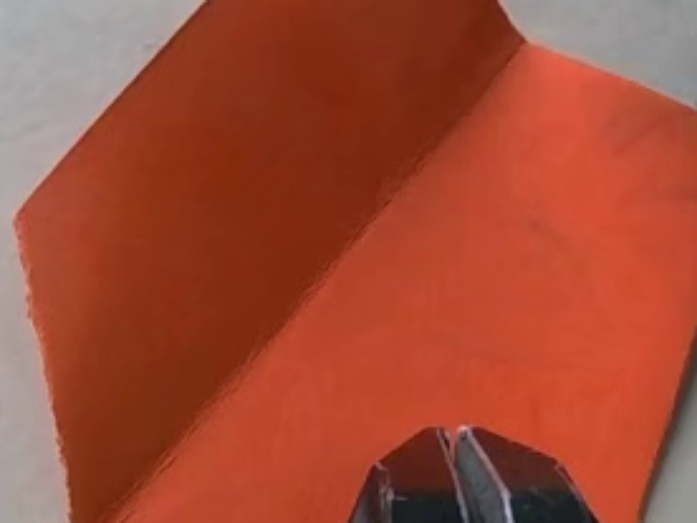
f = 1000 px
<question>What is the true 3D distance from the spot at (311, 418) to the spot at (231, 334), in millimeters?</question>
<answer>About 13 mm</answer>
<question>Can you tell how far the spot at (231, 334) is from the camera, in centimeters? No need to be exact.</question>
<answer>About 11 cm</answer>
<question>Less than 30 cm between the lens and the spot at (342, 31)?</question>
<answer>Yes</answer>
